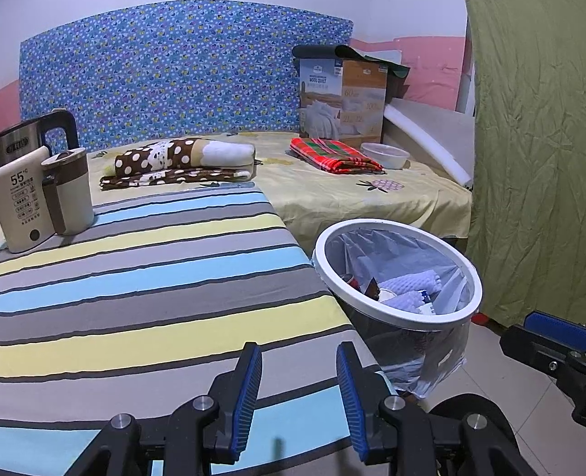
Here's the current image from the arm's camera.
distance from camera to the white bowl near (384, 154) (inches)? 45.7 inches
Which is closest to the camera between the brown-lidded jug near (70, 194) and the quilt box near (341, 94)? The brown-lidded jug
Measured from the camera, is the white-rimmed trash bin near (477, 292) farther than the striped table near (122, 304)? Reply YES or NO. YES
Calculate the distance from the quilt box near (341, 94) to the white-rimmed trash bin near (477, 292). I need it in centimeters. 114.4 centimeters
